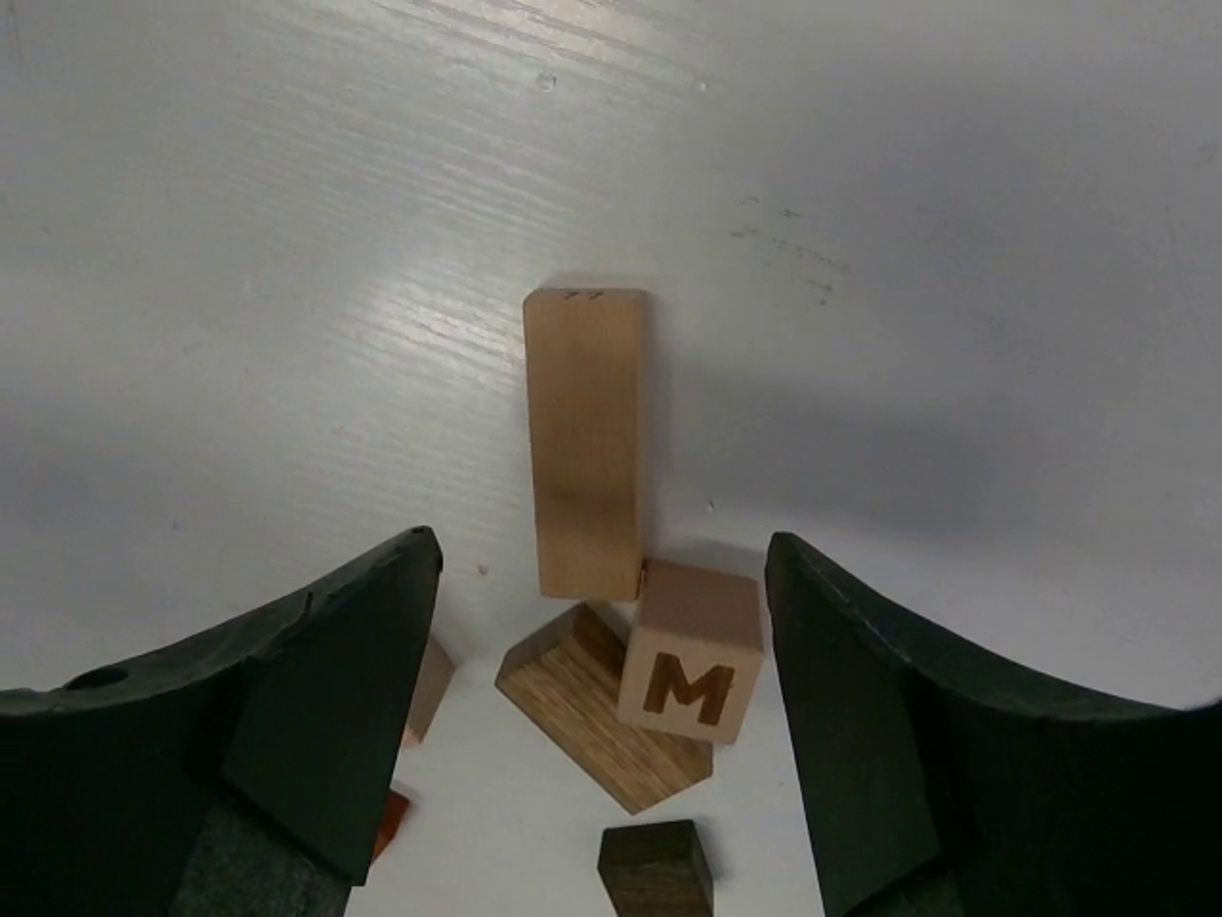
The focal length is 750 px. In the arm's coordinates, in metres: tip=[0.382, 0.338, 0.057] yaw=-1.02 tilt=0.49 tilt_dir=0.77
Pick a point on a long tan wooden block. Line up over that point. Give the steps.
Long tan wooden block: at (587, 440)
Spot straight below the gripper: (617, 493)
Error right in the picture ≈ -0.006 m
Error up in the picture ≈ 0.013 m
Picture right, in the arm's axes = (cos(yaw), sin(yaw)) = (cos(-1.02), sin(-1.02)) = (0.523, -0.852)
Picture up, in the arm's axes = (-sin(yaw), cos(yaw)) = (0.852, 0.523)
Move = error right × picture right + error up × picture up = -0.006 × (0.523, -0.852) + 0.013 × (0.852, 0.523) = (0.008, 0.012) m
Goal = tip + move = (0.382, 0.338) + (0.008, 0.012) = (0.390, 0.350) m
Distance to move = √(0.008² + 0.012²) = 0.014 m
Lined up already (within 0.02 m)? 0.014 < 0.02, so yes
